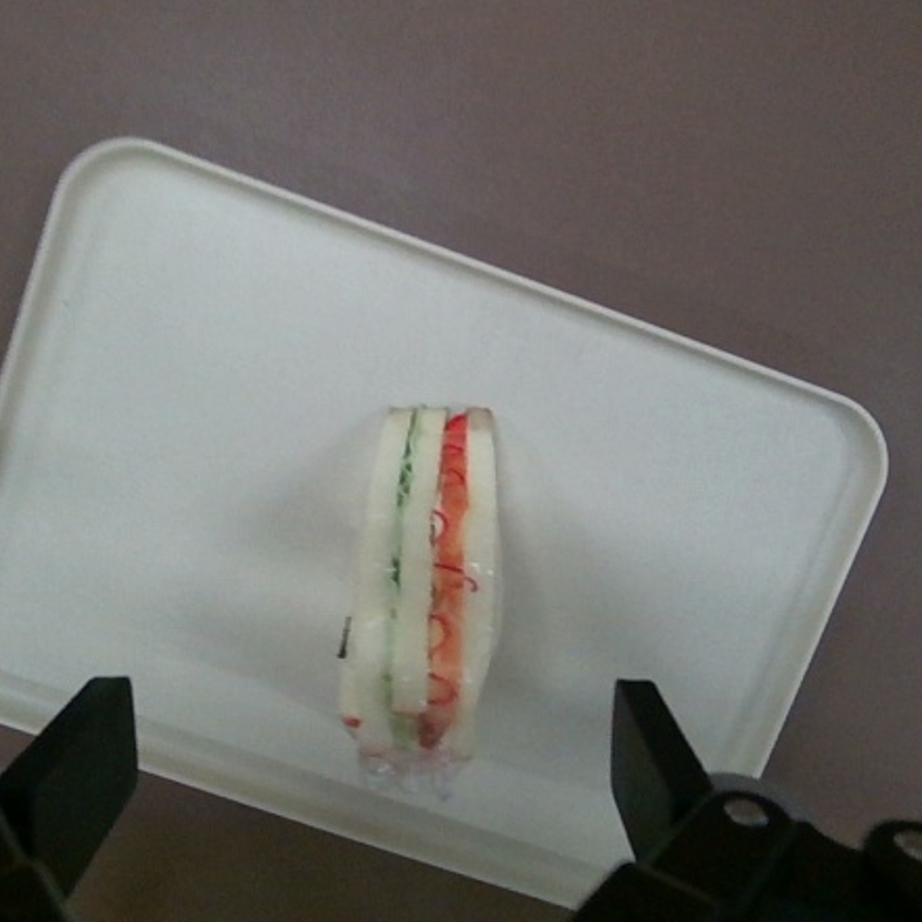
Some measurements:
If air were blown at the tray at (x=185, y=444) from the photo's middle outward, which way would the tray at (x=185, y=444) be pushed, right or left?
left
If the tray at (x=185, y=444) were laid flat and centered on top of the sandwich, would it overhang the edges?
yes
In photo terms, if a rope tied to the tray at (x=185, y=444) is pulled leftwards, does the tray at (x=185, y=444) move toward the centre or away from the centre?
away from the centre
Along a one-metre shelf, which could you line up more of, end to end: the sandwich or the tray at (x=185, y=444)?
the sandwich
